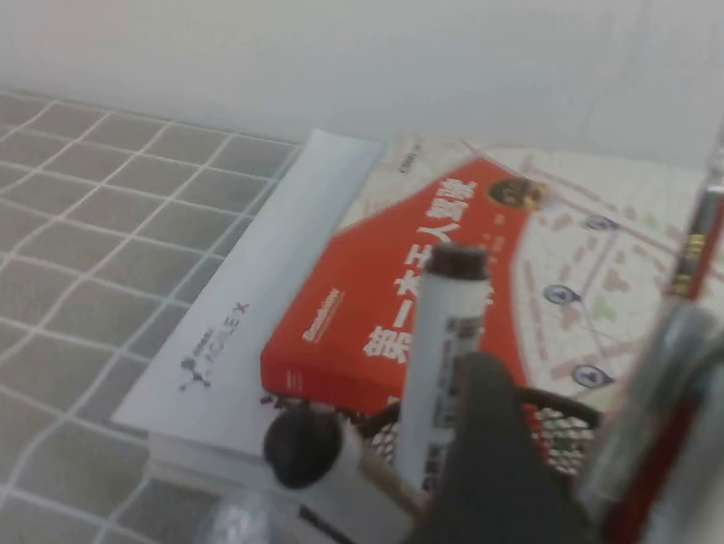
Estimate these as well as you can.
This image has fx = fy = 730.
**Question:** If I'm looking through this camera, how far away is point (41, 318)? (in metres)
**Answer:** Approximately 0.384 metres.

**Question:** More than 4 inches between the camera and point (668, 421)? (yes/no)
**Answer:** Yes

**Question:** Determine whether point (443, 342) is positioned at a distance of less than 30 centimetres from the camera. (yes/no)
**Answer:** Yes

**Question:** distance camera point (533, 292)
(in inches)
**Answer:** 11.8 inches, roughly.

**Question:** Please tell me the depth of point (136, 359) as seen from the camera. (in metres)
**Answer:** 0.358 metres or so.

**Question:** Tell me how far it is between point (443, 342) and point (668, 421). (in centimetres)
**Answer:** Just about 5.0 centimetres.

